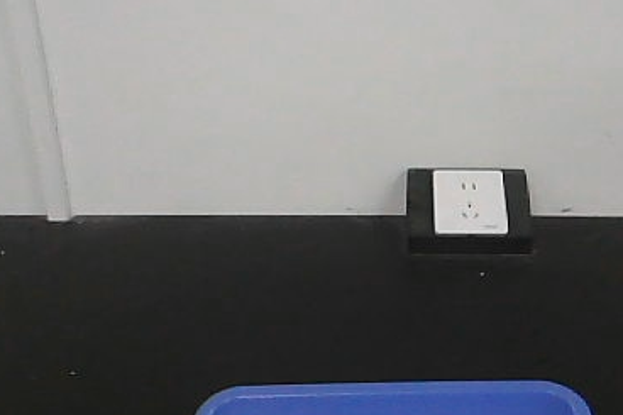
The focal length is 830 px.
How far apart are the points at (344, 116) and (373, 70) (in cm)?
6.9
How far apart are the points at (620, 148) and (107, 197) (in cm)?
64.3
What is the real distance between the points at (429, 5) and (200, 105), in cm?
29.5
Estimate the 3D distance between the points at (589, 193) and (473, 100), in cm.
19.6
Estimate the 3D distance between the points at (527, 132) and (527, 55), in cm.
10.0
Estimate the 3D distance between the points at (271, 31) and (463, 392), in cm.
46.5
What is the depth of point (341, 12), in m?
0.95
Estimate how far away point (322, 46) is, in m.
0.97
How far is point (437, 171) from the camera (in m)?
1.02
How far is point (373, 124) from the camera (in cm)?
101.3
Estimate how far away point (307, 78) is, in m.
0.99
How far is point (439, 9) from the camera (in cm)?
94.9
